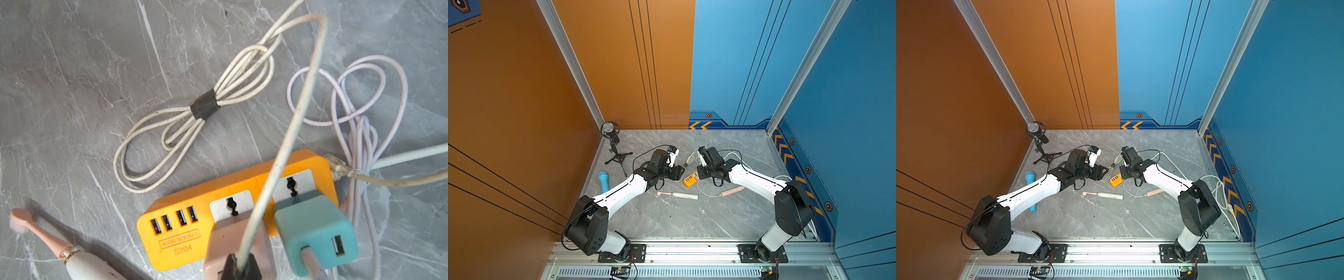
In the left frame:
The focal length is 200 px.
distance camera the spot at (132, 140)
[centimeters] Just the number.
23.1

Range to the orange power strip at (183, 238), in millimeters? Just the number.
164

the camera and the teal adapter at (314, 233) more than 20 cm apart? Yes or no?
no

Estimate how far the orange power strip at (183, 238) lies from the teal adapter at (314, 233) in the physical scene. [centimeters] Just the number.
10.3

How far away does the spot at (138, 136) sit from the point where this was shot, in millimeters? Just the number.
231

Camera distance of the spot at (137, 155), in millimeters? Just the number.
226

